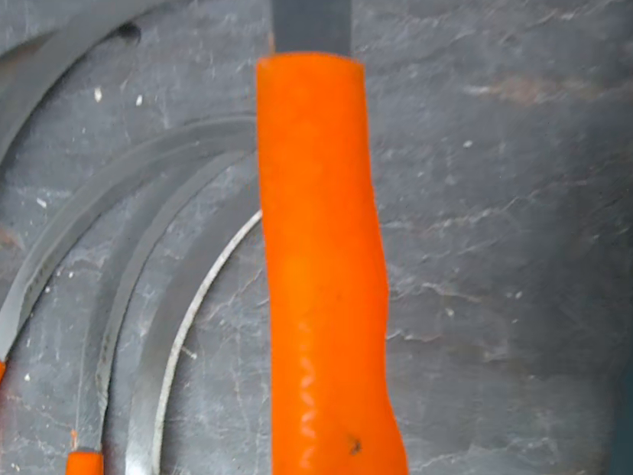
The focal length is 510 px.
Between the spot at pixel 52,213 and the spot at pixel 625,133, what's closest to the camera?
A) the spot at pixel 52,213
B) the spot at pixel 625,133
B) the spot at pixel 625,133
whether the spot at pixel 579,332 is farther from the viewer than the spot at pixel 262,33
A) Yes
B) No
B) No
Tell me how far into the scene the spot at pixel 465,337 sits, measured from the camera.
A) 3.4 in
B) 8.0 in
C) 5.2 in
B) 8.0 in
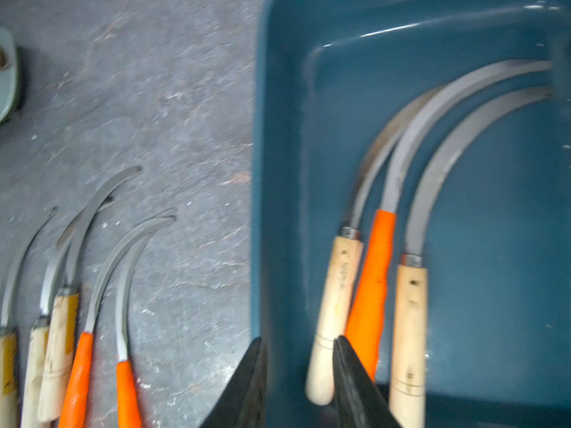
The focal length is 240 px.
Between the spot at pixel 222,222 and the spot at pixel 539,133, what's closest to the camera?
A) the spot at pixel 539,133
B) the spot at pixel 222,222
A) the spot at pixel 539,133
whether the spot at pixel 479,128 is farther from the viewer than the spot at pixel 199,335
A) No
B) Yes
A) No
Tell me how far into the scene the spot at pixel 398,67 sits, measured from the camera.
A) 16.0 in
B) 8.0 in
B) 8.0 in
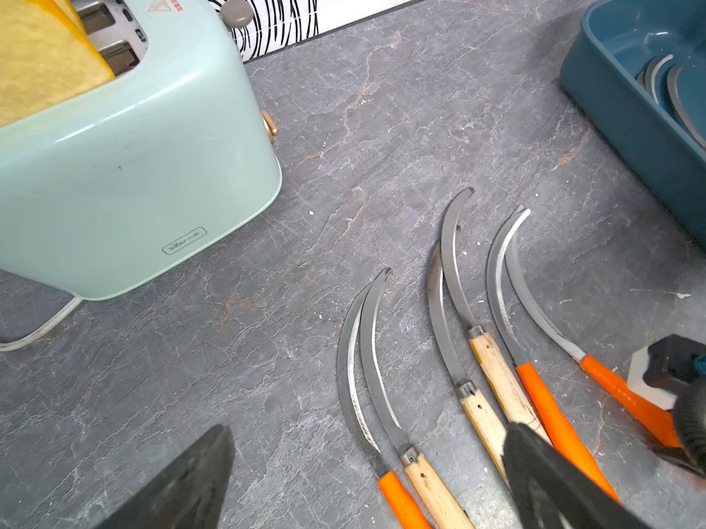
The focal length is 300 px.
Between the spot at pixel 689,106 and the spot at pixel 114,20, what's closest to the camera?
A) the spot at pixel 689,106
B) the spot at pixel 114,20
B) the spot at pixel 114,20
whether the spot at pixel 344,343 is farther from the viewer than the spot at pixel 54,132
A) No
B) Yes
B) Yes
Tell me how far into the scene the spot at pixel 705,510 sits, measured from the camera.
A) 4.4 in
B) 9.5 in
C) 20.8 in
B) 9.5 in
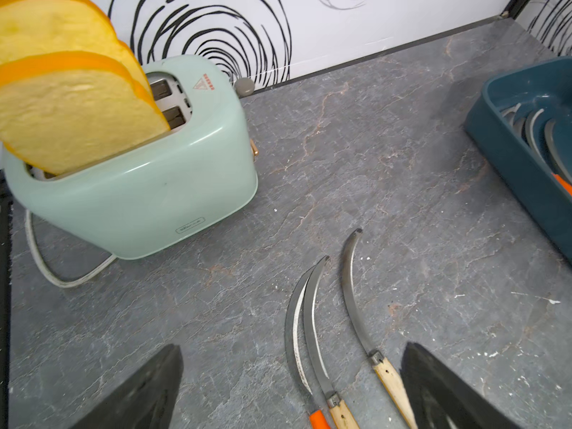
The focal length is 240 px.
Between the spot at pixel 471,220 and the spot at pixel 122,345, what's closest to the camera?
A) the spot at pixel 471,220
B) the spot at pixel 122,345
B) the spot at pixel 122,345
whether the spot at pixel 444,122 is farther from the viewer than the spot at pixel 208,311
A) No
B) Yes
B) Yes
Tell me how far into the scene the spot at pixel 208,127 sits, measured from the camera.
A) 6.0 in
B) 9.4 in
B) 9.4 in
